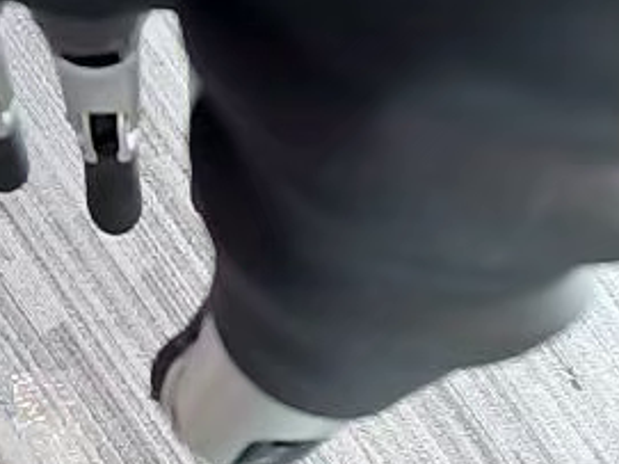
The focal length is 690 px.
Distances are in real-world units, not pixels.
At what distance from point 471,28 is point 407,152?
0.040 feet

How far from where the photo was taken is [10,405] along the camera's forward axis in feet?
1.754

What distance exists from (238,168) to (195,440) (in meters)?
0.071

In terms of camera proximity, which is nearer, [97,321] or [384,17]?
[384,17]

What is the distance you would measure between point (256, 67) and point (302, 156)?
0.033 ft

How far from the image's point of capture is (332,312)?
3.50 inches

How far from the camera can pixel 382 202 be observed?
2.90 inches

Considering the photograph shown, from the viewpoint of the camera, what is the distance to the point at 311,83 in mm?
69

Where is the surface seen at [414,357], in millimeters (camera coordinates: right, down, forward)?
(14, 17, 96)

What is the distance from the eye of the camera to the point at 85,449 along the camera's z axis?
56.1 centimetres

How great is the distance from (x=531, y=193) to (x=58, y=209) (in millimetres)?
590

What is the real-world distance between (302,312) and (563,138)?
0.036 m

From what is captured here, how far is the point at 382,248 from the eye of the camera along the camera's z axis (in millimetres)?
79

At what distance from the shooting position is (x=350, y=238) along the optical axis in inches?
3.07

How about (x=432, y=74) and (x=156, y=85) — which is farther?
(x=156, y=85)

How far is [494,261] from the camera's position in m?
0.080

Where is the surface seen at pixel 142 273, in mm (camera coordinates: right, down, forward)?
(-159, 39, 634)

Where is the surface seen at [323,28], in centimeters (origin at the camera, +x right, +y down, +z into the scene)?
(0.1, -1.8, 6.6)

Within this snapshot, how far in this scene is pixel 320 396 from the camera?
10.5 cm

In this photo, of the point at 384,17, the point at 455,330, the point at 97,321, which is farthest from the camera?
the point at 97,321

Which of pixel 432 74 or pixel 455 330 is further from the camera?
pixel 455 330

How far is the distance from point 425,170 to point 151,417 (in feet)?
1.891

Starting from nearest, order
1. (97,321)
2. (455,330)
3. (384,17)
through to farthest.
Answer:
(384,17) < (455,330) < (97,321)
